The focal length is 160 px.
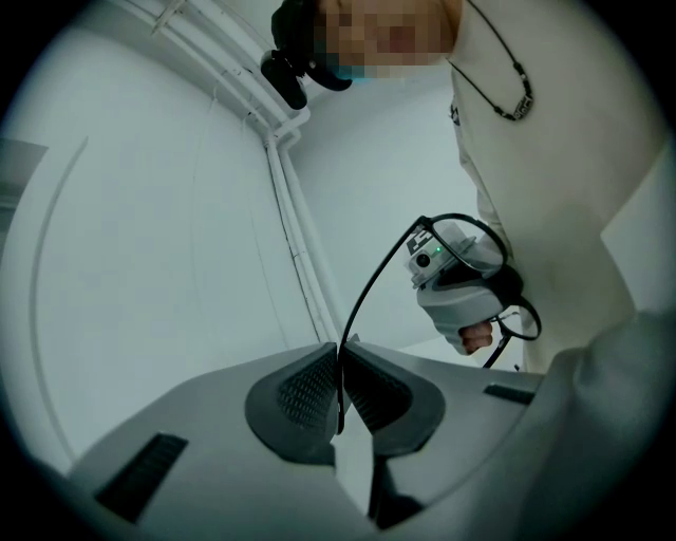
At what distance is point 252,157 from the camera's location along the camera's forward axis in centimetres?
93.8

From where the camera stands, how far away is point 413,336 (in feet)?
2.87

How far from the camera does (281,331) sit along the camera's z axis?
2.043 ft

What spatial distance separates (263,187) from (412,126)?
1.20 meters

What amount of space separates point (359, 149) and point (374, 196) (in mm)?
448

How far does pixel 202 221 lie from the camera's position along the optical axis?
0.48m

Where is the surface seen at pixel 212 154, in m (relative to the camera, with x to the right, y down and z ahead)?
(-0.662, -0.591, 0.602)

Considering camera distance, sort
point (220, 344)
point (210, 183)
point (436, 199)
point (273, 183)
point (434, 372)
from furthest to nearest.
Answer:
point (273, 183), point (436, 199), point (210, 183), point (220, 344), point (434, 372)

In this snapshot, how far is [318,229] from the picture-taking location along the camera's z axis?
45.13 inches

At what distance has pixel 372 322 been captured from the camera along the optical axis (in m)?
0.96

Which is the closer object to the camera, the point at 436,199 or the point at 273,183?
the point at 436,199

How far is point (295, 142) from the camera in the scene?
1.27m

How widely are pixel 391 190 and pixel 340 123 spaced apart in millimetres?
888

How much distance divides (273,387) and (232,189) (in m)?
0.92

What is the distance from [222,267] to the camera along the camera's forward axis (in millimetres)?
500

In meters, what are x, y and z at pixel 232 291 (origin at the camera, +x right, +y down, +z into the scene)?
(-0.377, 0.087, 0.504)

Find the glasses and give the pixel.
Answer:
[360,298]

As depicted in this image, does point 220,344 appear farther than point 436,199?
No
